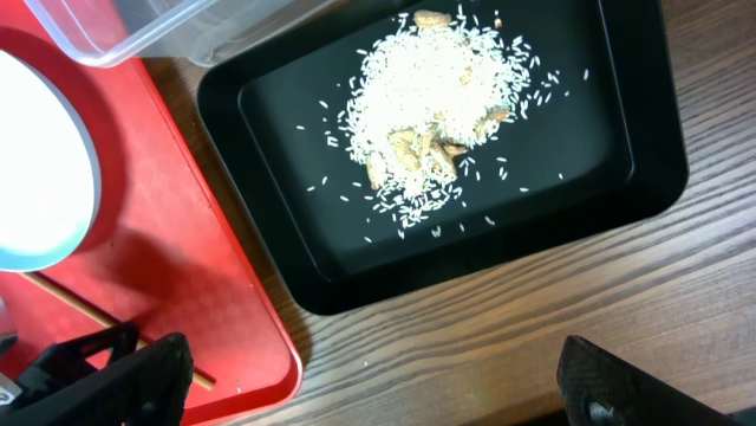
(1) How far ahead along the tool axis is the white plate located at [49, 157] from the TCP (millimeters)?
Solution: 217
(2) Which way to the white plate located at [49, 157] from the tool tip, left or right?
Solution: left
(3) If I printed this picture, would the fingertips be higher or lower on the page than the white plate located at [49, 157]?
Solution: lower
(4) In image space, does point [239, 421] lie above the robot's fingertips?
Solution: no
